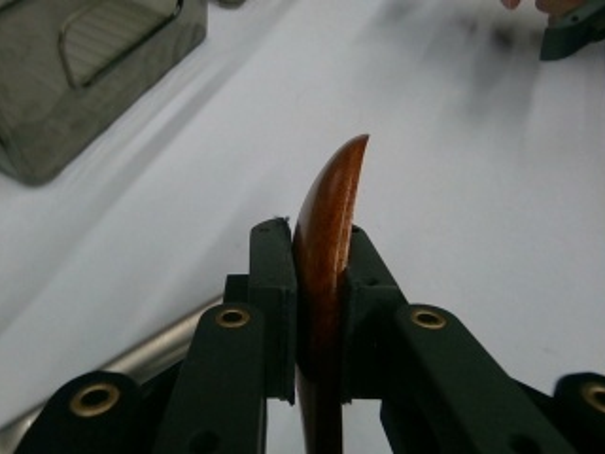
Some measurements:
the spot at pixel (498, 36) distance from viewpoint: 326 millimetres
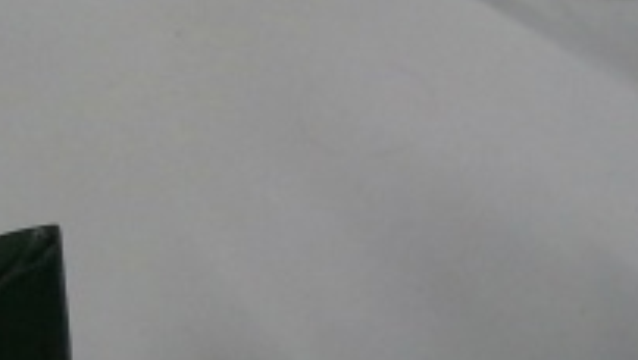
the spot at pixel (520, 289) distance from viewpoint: 150 millimetres
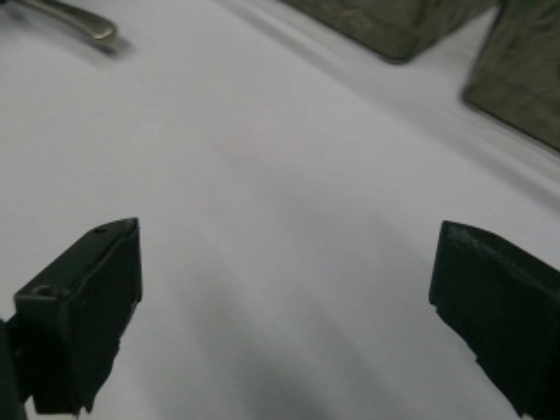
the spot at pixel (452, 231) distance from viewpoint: 91 millimetres
